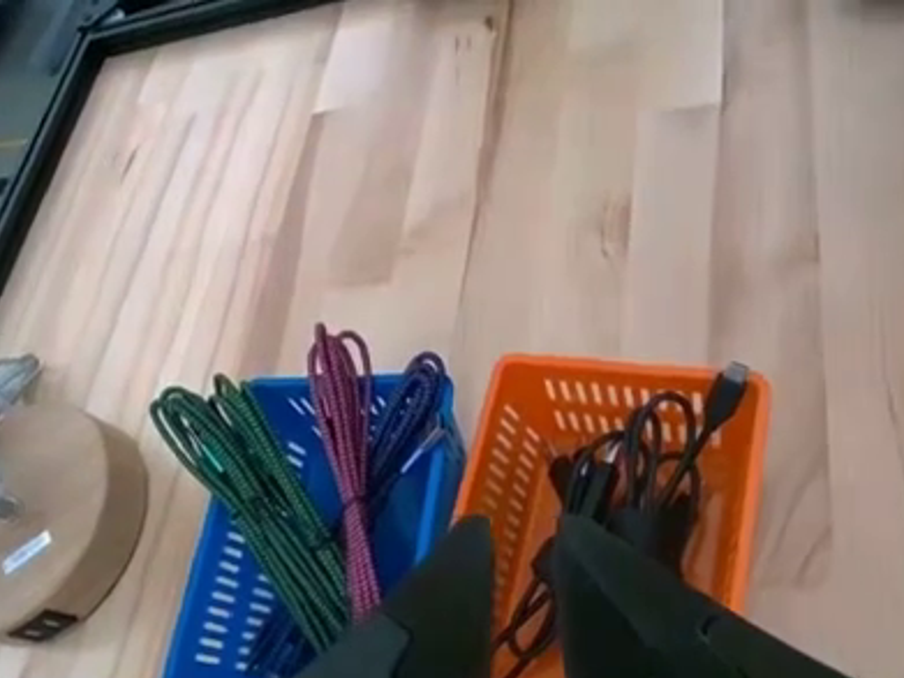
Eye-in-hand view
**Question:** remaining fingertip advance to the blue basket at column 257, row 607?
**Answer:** approx. 8.3 in

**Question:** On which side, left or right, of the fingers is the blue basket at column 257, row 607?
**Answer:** left

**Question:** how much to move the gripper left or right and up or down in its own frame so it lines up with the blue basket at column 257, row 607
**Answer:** left by 4.3 in / down by 5.9 in

